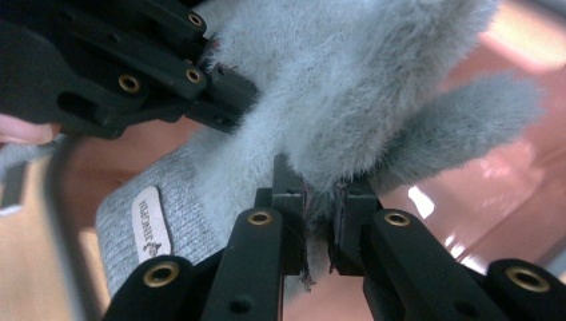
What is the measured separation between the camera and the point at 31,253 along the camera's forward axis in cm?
23.2

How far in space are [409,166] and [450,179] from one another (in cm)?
13.0

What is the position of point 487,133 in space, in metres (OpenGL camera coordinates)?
(0.058, 0.008, -0.081)

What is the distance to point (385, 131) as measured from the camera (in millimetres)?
92

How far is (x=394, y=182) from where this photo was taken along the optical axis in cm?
9.3

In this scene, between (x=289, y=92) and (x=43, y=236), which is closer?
(x=289, y=92)

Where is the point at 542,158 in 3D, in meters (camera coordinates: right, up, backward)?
(0.169, 0.001, -0.187)

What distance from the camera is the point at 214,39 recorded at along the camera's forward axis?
4.63 inches

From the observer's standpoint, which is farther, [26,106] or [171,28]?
[171,28]

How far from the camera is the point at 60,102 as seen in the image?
7.0 cm

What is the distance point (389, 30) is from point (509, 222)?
6.60 inches

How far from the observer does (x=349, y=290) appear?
0.591 ft

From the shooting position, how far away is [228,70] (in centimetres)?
11.3

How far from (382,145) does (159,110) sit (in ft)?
0.23

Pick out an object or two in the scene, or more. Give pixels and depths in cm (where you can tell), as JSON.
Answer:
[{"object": "small label", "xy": [150, 225]}, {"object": "fur", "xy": [361, 86], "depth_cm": 8.6}]

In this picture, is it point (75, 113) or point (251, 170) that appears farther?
point (251, 170)

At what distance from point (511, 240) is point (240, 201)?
0.18 meters

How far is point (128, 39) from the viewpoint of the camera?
0.08 metres
